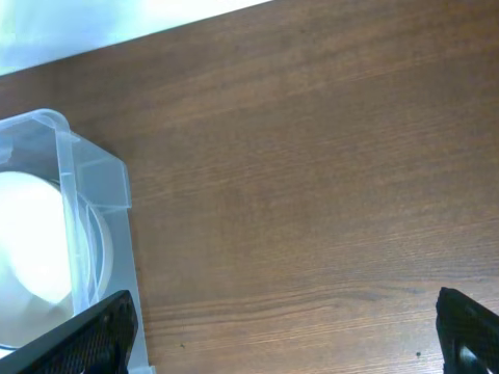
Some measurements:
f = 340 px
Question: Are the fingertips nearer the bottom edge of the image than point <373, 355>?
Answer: no

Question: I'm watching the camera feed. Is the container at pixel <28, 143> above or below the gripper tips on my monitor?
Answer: above

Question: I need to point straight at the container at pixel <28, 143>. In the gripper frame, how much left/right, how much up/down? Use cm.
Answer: 28.8 to the left and 4.4 down

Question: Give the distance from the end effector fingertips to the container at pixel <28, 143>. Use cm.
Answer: 41.4

